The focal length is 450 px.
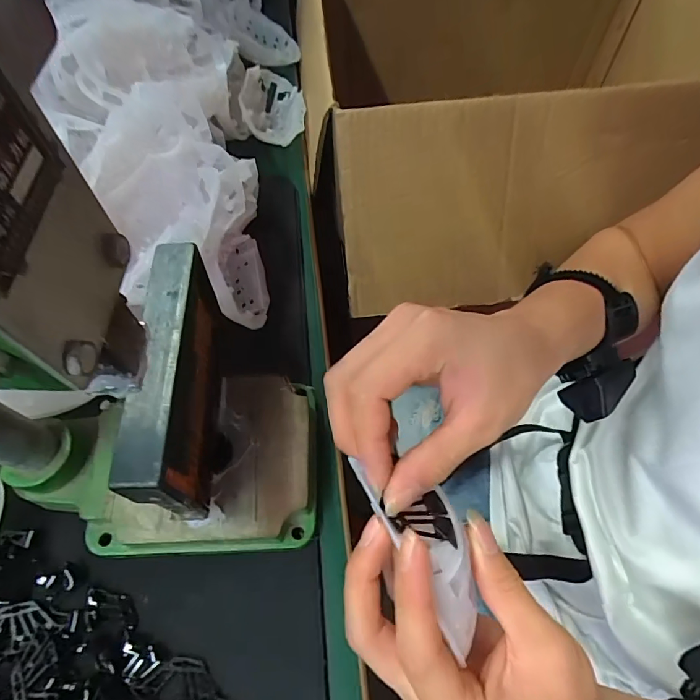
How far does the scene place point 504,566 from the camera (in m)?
0.209

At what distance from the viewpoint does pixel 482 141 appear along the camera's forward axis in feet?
1.321

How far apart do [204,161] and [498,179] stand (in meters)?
0.274

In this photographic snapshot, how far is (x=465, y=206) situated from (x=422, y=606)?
1.213 feet

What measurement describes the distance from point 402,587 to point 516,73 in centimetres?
98.9

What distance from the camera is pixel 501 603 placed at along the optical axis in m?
0.201

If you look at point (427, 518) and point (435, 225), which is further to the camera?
point (435, 225)

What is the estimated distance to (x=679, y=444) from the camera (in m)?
0.274

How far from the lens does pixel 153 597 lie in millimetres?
280

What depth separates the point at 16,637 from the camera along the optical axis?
0.259 metres

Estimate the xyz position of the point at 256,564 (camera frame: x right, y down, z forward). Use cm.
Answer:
(-6.1, 13.9, 29.0)

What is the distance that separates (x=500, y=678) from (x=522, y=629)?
0.069 ft

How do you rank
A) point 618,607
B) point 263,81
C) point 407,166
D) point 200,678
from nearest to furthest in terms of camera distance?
1. point 200,678
2. point 618,607
3. point 407,166
4. point 263,81

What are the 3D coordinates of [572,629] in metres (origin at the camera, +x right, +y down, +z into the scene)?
(0.186, 0.233, 0.373)

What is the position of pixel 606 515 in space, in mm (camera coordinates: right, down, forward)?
(195, 126, 341)

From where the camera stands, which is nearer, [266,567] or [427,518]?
[427,518]

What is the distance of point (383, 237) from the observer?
0.446 meters

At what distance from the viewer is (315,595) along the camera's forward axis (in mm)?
288

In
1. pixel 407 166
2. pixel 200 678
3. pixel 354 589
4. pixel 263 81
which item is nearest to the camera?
pixel 354 589

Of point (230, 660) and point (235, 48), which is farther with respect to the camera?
point (235, 48)

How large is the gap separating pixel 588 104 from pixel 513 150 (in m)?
0.069

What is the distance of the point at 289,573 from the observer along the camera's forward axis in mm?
290

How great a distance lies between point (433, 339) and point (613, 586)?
0.269 m
